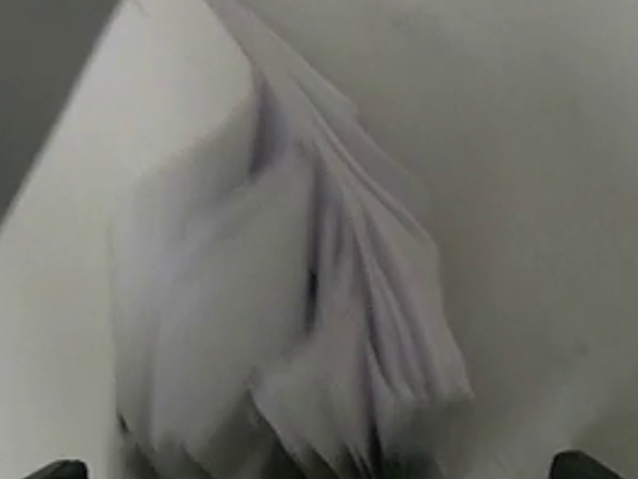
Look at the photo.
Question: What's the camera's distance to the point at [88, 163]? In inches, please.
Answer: 7.3 in

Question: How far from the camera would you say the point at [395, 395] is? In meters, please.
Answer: 0.105 m

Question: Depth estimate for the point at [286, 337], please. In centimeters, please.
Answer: 10.8 cm

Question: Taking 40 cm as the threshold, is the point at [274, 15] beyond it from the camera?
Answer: no

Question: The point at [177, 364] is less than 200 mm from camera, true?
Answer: yes

